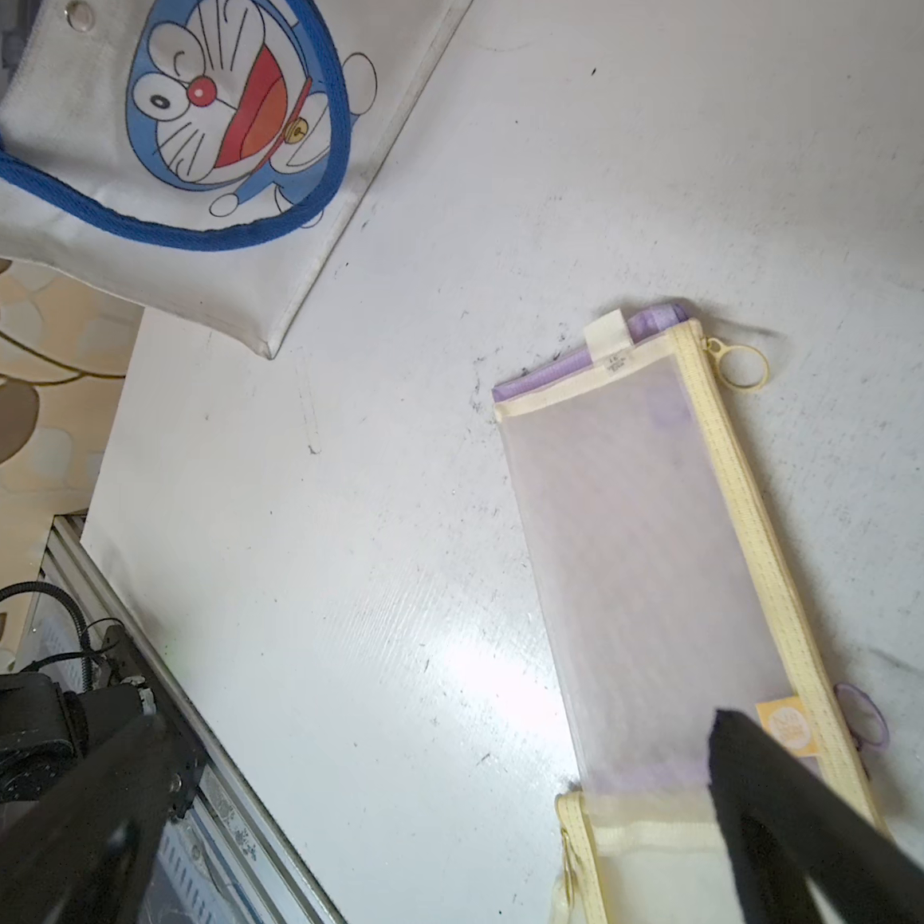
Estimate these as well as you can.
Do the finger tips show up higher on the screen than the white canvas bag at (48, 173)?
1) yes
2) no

2

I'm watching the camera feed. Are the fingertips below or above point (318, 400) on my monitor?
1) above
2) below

2

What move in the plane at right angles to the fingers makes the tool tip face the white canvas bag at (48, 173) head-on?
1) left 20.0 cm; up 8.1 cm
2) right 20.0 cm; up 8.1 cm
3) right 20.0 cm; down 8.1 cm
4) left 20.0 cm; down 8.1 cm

1

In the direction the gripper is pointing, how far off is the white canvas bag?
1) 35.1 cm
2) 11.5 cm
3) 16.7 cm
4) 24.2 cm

4

